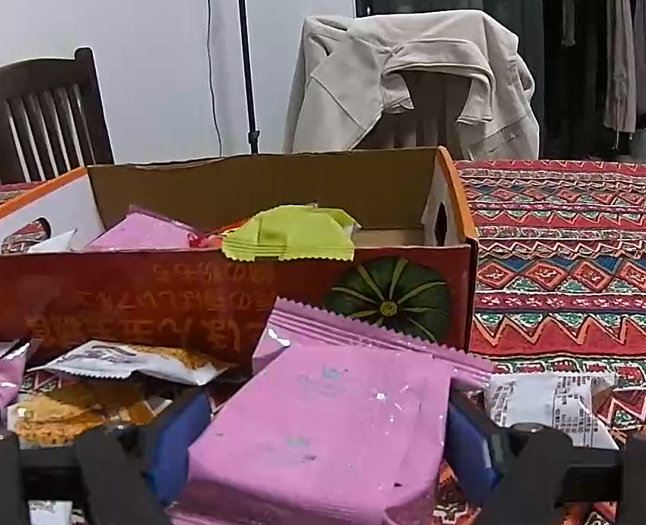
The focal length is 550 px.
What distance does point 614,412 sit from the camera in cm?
21.5

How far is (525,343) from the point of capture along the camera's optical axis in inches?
10.87

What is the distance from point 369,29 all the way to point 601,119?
2460 mm

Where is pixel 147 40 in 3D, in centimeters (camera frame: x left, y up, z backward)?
(50.9, 64.9, -145.0)

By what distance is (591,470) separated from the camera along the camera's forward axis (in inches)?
3.16

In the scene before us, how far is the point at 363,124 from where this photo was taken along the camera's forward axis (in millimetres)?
1169

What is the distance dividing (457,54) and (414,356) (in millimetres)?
1088

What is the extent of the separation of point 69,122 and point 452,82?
858 millimetres

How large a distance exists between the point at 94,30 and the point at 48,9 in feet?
0.589

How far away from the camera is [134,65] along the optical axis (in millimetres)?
1393

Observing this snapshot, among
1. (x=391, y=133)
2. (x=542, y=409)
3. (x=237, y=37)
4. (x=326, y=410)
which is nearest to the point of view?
(x=326, y=410)

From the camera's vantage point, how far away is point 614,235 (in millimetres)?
409

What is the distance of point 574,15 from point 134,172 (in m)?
3.033

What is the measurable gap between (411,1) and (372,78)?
947 millimetres

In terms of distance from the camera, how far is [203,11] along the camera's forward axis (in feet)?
5.572

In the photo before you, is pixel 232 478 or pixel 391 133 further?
pixel 391 133

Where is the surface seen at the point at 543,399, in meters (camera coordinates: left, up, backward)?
(-0.082, -0.051, -0.189)

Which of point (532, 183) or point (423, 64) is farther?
point (423, 64)

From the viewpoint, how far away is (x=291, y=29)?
1783mm

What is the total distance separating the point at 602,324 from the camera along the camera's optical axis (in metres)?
0.286

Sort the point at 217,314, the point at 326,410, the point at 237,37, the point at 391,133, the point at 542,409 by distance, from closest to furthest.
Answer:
the point at 326,410 → the point at 542,409 → the point at 217,314 → the point at 391,133 → the point at 237,37

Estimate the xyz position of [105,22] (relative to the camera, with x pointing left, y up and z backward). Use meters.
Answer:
(0.563, 0.625, -1.249)
